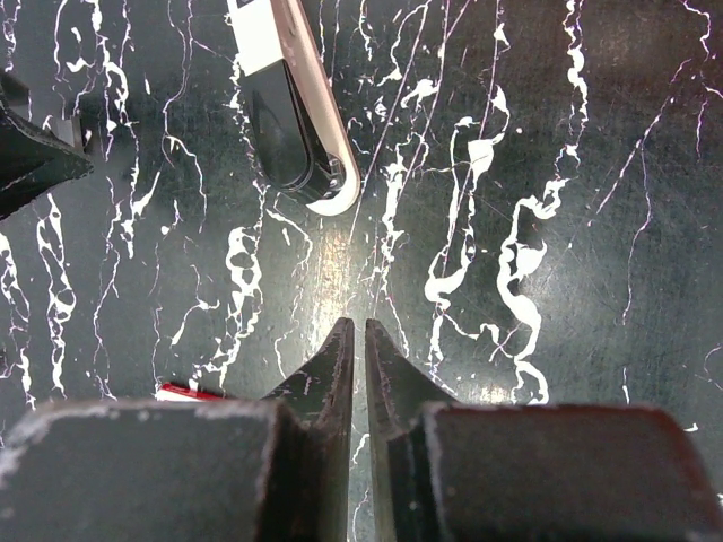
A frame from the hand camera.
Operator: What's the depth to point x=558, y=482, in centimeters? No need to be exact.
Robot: 3 centimeters
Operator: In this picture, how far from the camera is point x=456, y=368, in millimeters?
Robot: 256 millimeters
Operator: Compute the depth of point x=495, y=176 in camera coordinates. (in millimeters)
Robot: 239 millimeters
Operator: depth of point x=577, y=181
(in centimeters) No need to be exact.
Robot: 23 centimeters
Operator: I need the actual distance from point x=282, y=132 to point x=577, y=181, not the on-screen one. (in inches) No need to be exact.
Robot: 6 inches
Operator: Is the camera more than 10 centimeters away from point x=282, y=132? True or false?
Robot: true
